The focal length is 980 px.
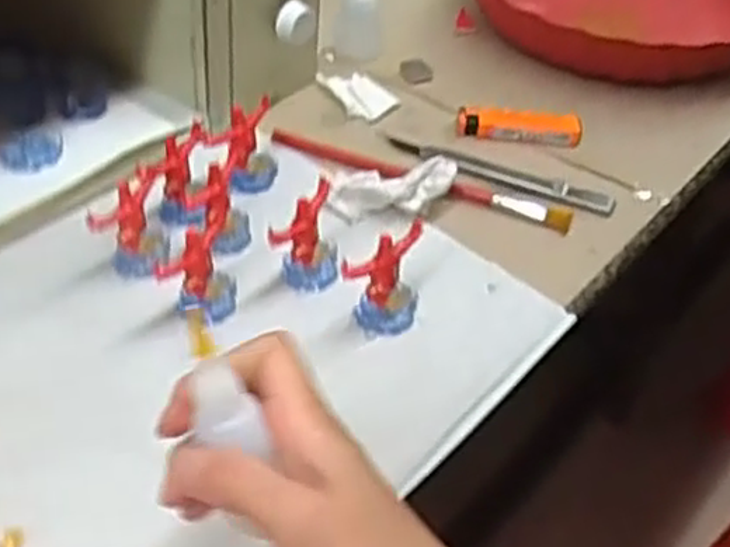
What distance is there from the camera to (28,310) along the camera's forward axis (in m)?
0.509

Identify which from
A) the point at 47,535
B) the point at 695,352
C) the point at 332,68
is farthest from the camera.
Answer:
the point at 695,352

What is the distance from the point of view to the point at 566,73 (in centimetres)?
73.6

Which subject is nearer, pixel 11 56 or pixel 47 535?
pixel 47 535

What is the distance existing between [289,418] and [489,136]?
0.374 metres

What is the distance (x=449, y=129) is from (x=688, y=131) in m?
0.173

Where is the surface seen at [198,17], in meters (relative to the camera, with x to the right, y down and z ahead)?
(-0.101, -0.155, 0.586)

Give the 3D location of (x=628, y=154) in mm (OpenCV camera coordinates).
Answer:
(181, -82, 689)

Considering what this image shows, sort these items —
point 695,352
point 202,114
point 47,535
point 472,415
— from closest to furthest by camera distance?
point 47,535 → point 472,415 → point 202,114 → point 695,352

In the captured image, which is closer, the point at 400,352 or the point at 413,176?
the point at 400,352

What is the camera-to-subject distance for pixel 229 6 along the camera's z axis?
596 mm

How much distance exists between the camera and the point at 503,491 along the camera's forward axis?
1.261 meters

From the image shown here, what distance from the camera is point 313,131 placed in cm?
66.6

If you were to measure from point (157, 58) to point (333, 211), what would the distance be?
0.521ft

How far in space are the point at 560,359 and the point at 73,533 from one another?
38.65 inches

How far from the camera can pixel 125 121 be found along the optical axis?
60.8 cm

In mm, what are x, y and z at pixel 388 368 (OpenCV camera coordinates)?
(11, 48, 504)

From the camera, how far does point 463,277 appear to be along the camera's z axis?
0.552 meters

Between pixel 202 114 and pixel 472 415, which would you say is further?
pixel 202 114

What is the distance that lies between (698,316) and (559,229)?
33.15 inches

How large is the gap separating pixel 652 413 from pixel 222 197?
95.1cm

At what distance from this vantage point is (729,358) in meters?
1.378

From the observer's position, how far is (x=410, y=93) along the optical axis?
70.2cm
